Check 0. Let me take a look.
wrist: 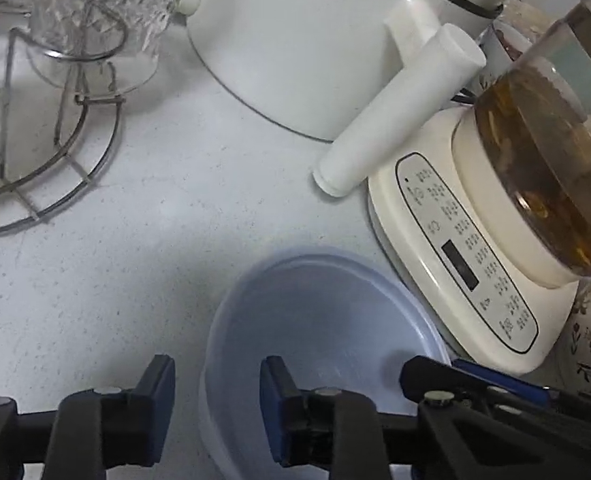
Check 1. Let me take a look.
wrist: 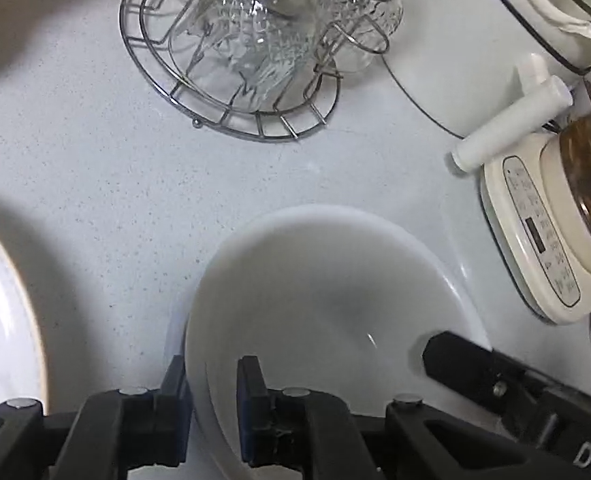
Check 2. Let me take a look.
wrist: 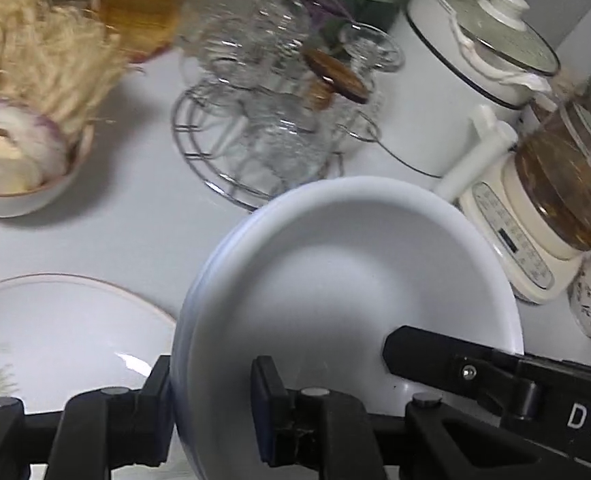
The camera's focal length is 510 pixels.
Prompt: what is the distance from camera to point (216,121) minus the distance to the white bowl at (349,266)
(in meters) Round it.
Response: Something like 0.28 m.

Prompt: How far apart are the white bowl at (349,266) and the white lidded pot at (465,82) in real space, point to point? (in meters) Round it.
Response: Around 0.36 m, point to point.

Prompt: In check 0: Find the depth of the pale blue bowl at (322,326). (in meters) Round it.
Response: 0.20 m from the camera.

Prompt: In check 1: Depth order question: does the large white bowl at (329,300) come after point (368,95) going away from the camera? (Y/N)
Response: N.

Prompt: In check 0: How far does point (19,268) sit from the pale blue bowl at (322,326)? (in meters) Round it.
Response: Somewhere around 0.13 m.

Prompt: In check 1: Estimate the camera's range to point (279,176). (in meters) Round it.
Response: That's 0.32 m.

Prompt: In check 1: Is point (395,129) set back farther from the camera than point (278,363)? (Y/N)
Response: Y.

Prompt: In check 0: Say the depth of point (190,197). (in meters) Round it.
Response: It's 0.25 m away.

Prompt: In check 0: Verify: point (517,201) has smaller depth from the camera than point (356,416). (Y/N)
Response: N.

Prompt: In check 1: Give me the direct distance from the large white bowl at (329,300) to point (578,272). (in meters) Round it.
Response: My estimate is 0.33 m.

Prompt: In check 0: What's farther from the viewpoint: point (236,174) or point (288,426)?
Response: Point (236,174) sits farther back.

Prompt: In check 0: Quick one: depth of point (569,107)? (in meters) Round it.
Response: About 0.26 m from the camera.

